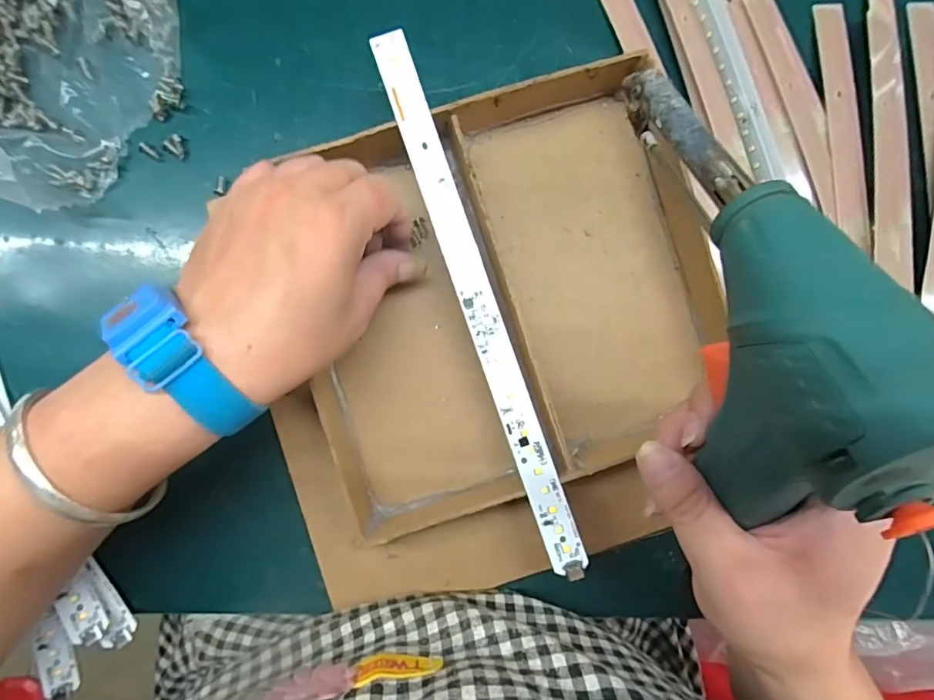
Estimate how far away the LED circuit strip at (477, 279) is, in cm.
25.5
